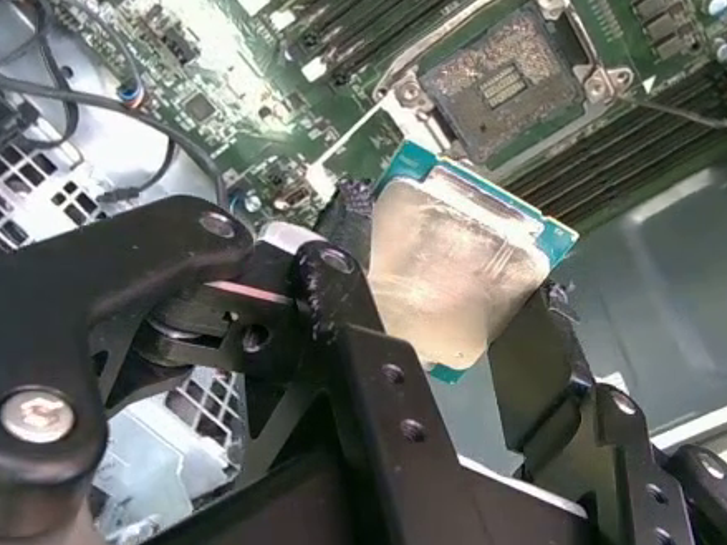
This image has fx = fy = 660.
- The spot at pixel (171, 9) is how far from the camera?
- roughly 11.6 inches
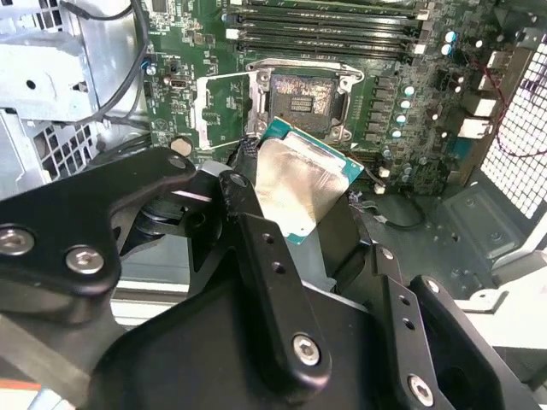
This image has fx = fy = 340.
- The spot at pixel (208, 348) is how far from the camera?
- roughly 2.4 inches
